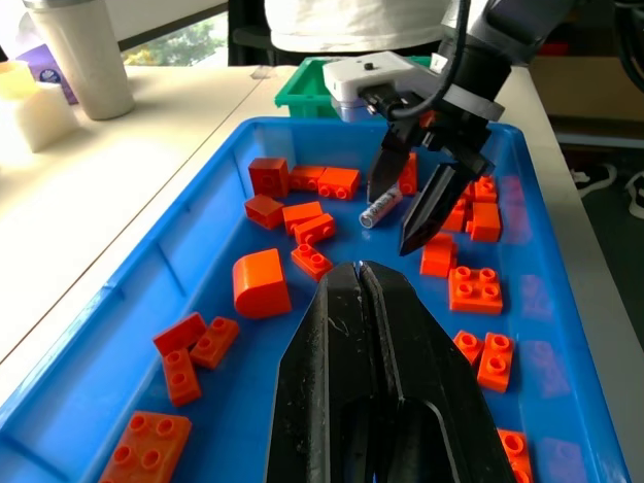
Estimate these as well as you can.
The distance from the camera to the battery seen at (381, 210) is 12.9 in.
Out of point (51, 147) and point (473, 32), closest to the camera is point (473, 32).
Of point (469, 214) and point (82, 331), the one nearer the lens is point (82, 331).
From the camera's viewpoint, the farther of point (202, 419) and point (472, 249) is point (472, 249).
